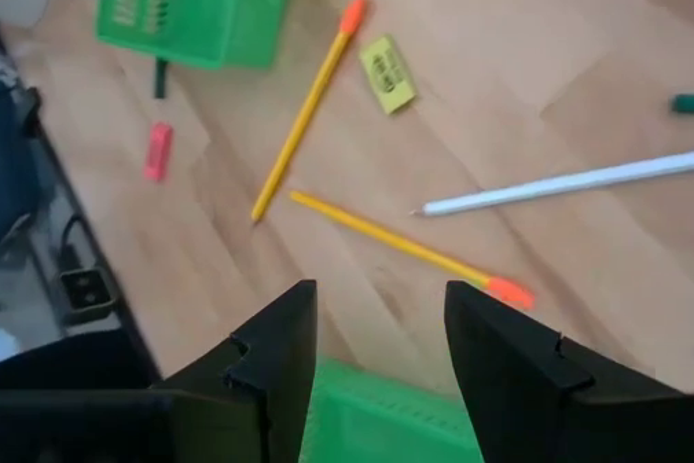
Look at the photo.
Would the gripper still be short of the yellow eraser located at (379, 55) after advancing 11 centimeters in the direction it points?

yep

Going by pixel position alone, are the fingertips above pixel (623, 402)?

yep

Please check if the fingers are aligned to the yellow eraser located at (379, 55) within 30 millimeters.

nope

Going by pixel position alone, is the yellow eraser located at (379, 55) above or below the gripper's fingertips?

above

